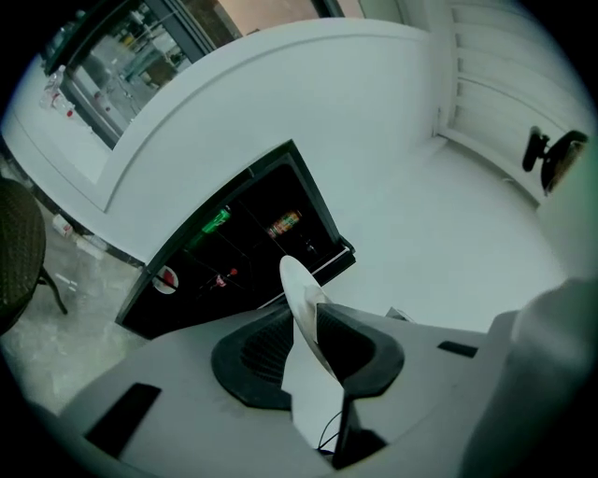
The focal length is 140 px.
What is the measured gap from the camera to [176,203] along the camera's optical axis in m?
0.478

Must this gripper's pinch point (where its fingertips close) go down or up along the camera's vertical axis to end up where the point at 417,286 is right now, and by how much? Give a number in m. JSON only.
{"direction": "down", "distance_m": 0.208}

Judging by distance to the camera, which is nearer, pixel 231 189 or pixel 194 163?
pixel 231 189

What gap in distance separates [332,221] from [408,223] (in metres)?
0.699

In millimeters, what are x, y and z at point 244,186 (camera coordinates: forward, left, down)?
(267, 118, -105)

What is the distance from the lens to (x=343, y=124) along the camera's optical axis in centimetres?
59.3

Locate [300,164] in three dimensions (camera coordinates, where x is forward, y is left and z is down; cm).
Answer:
(28.7, 0.3, -15.8)

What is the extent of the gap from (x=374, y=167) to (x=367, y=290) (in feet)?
2.637

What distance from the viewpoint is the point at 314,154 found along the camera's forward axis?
0.640m

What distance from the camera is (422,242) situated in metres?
0.689

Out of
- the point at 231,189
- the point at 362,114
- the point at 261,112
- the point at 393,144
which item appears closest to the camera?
the point at 231,189

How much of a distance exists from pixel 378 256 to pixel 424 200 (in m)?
0.559

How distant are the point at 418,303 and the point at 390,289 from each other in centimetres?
17.0

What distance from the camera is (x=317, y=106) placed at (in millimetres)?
496

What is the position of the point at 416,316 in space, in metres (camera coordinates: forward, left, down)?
(0.541, -0.579, 0.400)

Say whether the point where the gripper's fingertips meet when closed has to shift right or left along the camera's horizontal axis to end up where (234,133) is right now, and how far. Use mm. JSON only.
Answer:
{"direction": "left", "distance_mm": 269}

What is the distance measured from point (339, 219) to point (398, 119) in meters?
0.844

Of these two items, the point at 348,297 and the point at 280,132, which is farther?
the point at 348,297

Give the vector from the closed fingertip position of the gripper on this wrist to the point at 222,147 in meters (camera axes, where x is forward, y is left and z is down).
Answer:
(0.345, 0.319, -0.409)

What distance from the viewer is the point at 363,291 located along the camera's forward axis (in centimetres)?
70.0

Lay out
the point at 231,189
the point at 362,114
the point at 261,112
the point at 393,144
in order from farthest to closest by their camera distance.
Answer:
the point at 393,144, the point at 362,114, the point at 261,112, the point at 231,189

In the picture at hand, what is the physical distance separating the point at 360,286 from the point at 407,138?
1183mm

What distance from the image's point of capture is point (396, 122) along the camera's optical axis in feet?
2.278

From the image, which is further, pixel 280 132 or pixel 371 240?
pixel 371 240

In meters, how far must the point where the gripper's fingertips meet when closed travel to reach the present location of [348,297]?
0.707

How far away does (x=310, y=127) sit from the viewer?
54.9 centimetres

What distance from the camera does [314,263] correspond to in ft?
1.520
